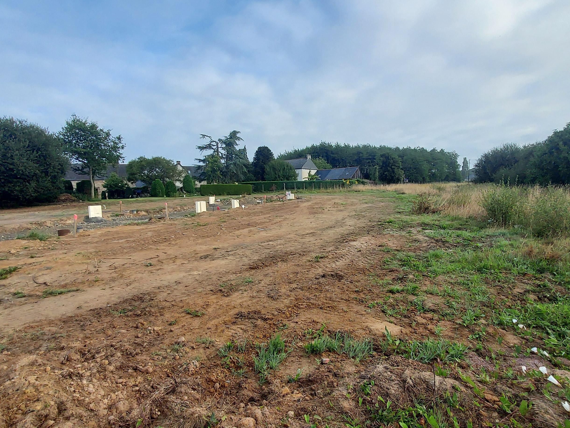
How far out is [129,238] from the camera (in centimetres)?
956

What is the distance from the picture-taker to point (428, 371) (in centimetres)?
229

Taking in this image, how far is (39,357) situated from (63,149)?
3614 centimetres

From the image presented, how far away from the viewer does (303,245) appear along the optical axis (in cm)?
768

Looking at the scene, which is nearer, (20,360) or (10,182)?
(20,360)

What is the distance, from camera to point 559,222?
6282 millimetres

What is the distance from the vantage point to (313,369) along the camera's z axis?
97.8 inches

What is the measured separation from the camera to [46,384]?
7.88 feet

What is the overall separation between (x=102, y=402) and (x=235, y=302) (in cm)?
201

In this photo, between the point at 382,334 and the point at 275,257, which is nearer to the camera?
the point at 382,334

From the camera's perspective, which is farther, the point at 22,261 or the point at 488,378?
the point at 22,261

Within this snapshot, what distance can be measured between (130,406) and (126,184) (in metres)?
44.6

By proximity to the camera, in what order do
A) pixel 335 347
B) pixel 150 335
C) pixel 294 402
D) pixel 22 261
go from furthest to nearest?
pixel 22 261 > pixel 150 335 > pixel 335 347 > pixel 294 402

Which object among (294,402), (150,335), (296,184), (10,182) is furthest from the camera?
(296,184)

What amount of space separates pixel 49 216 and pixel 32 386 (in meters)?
20.1

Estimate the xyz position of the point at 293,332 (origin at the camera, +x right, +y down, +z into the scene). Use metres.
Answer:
(0.09, 1.24, 3.13)

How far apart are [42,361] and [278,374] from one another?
215cm

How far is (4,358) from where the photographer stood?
9.66ft

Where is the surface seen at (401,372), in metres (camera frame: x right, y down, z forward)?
(0.92, 1.24, 2.31)

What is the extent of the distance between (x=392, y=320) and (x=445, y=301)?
94 centimetres

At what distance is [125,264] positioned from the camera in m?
6.50

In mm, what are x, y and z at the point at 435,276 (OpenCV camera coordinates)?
(2388, 983, 4602)

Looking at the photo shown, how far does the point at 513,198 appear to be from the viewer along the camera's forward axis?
325 inches
